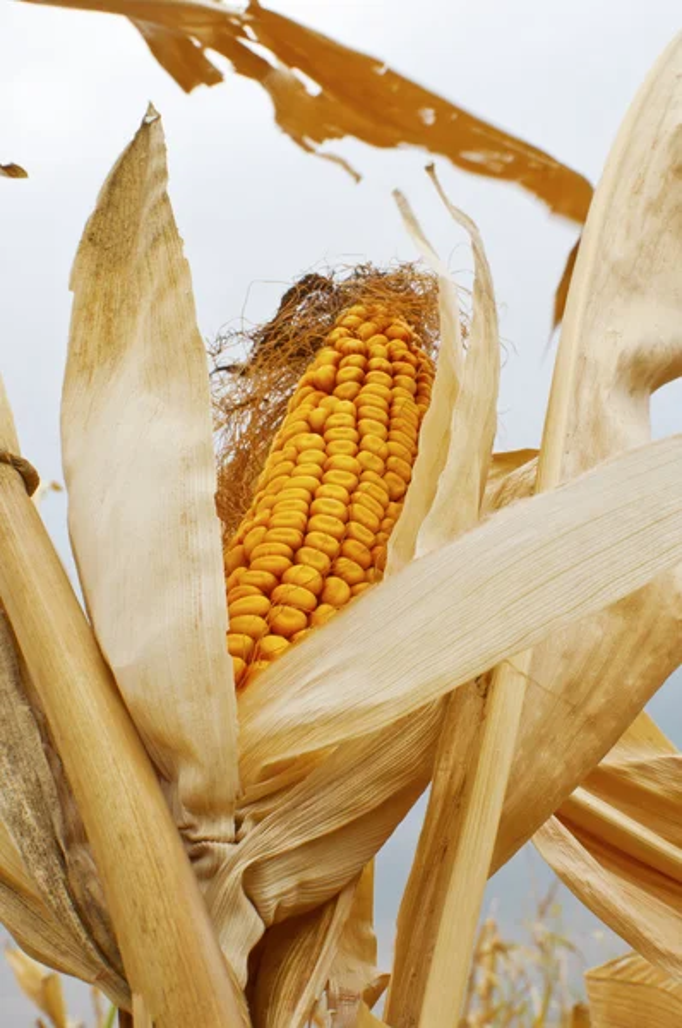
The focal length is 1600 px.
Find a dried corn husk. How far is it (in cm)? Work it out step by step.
Location: (149, 490)
Endpoints: (149, 110), (196, 855)
Span in the image = √((196 − 149)² + (855 − 110)²) = 746 px
True span ≈ 20.0 cm
Depth = focal length × true span ÷ span in the image = 1600 × 20.0 ÷ 746 = 42.9 cm
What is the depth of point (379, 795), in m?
0.43
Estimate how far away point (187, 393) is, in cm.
43.5
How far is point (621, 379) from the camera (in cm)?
49.5
